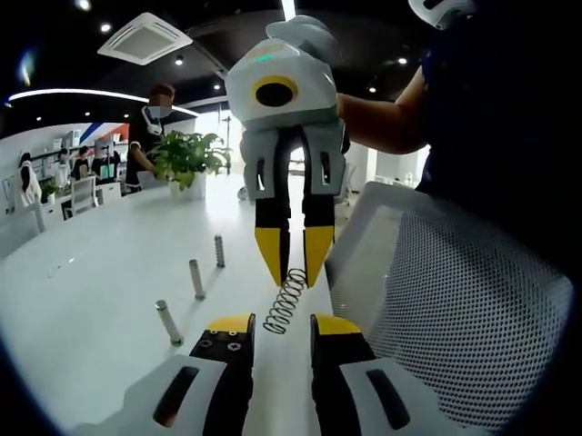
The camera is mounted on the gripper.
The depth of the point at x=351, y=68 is 114.3 inches.
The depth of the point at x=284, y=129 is 5.7 inches.
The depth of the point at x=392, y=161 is 150.5 inches.
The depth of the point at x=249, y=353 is 2.6 inches.
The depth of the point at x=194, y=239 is 16.5 inches.
